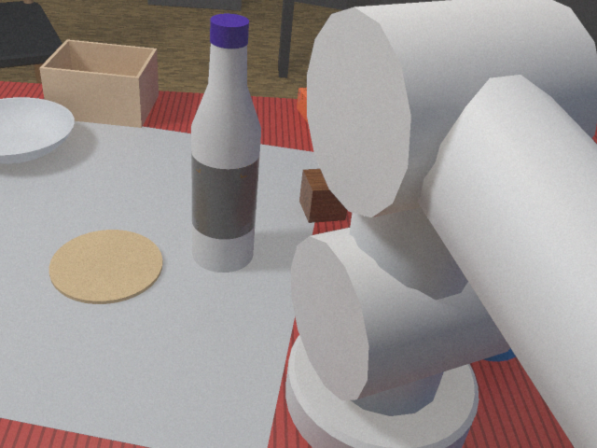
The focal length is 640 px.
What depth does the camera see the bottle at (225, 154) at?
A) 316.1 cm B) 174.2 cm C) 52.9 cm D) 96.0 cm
C
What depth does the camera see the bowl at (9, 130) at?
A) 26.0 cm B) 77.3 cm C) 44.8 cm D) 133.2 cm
B
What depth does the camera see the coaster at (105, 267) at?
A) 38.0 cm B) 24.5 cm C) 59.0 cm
C
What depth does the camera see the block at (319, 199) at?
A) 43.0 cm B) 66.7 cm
B
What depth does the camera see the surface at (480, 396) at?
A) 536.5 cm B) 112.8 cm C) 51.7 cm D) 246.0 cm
C
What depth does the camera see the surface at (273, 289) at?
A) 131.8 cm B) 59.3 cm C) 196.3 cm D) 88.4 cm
B
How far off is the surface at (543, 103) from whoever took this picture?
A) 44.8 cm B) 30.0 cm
B
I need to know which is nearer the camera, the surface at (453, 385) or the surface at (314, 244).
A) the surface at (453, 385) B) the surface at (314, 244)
B
